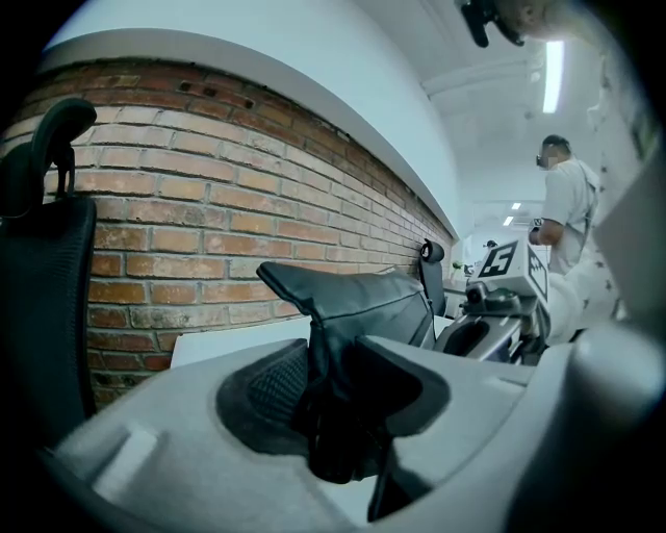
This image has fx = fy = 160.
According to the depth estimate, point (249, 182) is 35 cm from the camera.
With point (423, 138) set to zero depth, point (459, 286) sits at 58 cm.
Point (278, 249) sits 43 cm from the camera.
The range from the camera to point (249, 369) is 6 cm.
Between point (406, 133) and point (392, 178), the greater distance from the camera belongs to point (392, 178).
